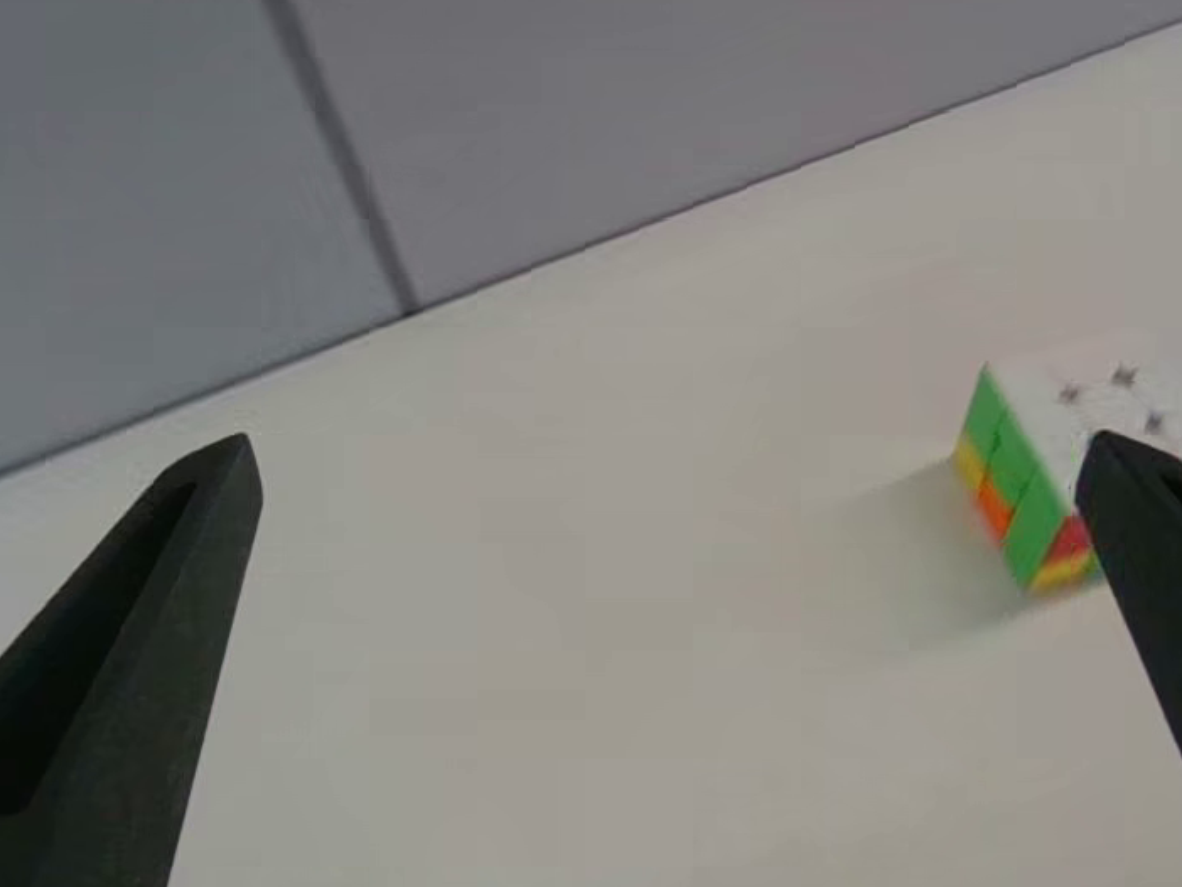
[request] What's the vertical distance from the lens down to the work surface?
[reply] About 341 mm
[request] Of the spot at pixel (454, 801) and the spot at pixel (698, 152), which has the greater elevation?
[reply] The spot at pixel (698, 152)
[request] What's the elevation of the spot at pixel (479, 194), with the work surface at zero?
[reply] About 49 mm
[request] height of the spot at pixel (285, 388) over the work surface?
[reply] About 0 mm
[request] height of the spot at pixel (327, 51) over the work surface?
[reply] About 126 mm
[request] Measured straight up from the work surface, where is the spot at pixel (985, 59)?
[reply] About 20 mm
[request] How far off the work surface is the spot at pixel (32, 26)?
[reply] About 165 mm
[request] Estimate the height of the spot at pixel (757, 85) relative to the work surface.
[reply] About 51 mm
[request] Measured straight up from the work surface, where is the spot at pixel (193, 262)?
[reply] About 68 mm
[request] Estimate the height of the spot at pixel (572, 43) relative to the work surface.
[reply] About 97 mm
